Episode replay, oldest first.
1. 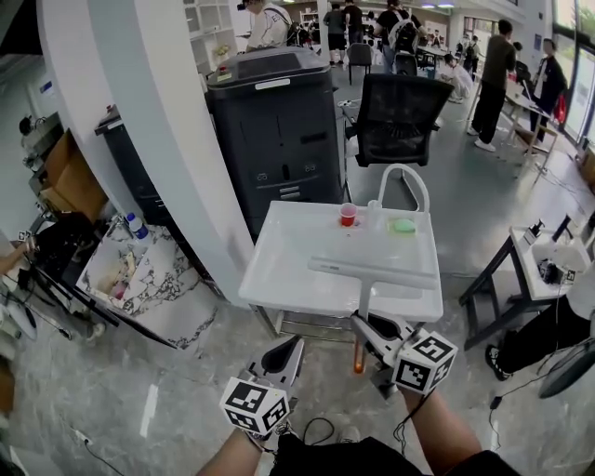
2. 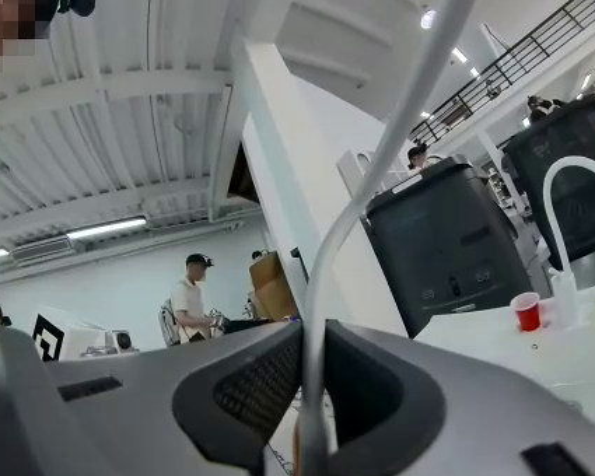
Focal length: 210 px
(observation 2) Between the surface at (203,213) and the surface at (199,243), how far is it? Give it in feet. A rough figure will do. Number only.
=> 2
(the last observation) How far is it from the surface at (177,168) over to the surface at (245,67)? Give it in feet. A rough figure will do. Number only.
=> 6
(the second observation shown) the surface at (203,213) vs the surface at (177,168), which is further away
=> surface at (203,213)
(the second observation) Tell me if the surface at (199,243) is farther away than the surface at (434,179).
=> Yes.
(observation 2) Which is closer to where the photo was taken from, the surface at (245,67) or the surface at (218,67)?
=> surface at (245,67)
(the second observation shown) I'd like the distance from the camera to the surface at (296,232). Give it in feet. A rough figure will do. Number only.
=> 3
